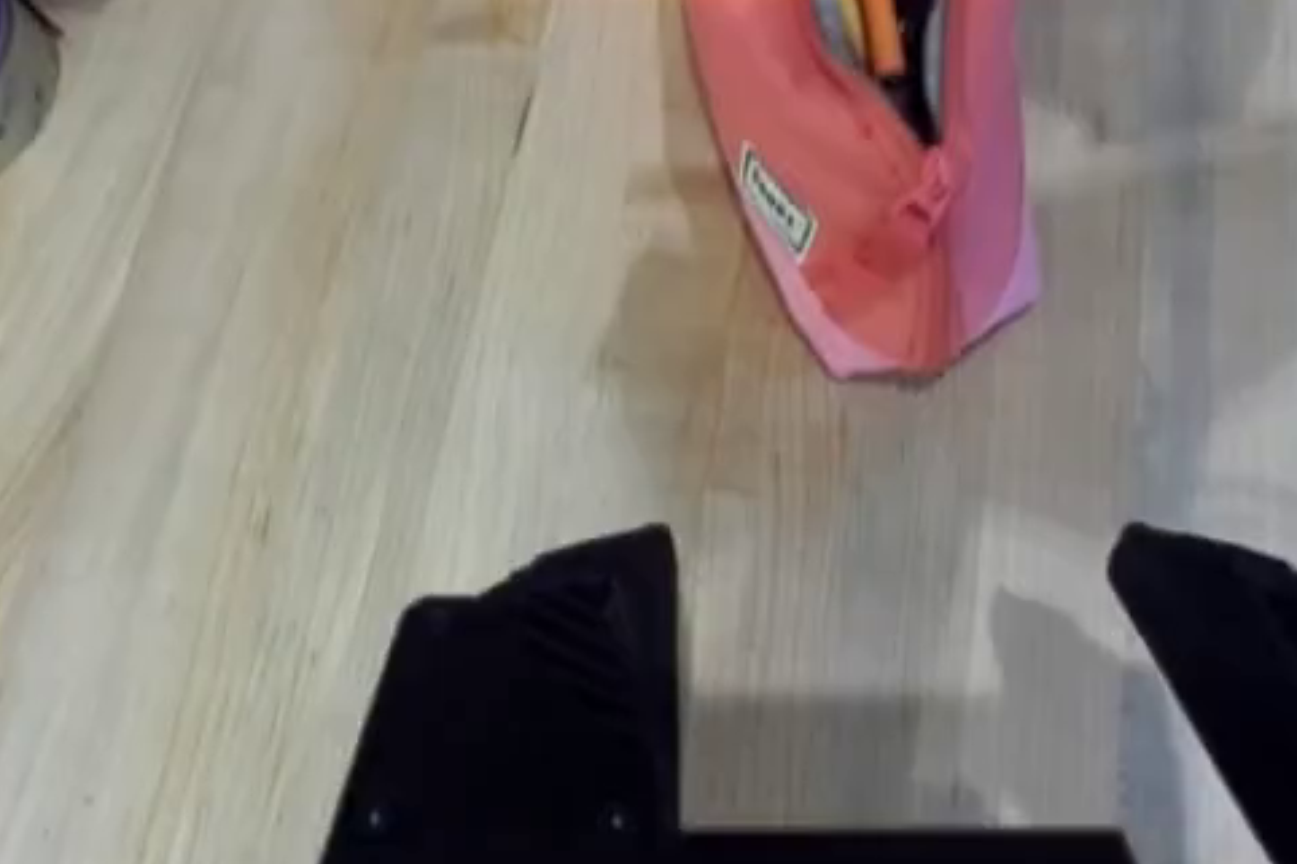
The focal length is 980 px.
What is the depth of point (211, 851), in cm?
30.7
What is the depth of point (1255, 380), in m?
0.321
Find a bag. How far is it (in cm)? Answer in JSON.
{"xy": [883, 216], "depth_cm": 26.8}
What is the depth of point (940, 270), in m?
0.272
